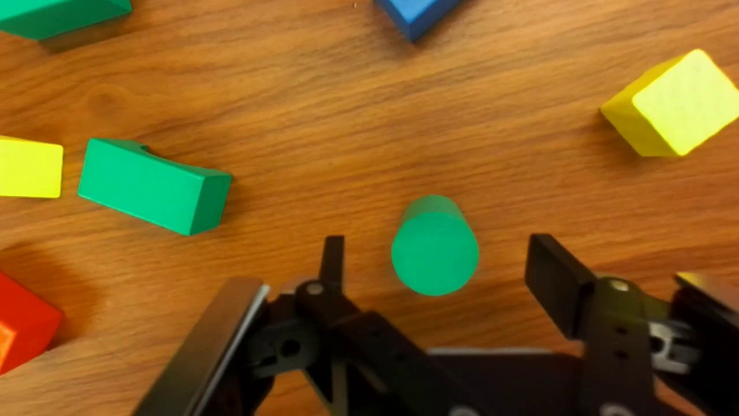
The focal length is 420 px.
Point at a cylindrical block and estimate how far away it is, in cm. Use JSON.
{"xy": [436, 251], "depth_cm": 15.0}
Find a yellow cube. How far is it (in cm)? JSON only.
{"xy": [687, 104], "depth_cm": 15.8}
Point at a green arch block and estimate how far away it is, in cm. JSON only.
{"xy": [153, 185], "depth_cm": 19.3}
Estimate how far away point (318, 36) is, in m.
0.21
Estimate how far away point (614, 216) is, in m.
0.20
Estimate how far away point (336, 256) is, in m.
0.14
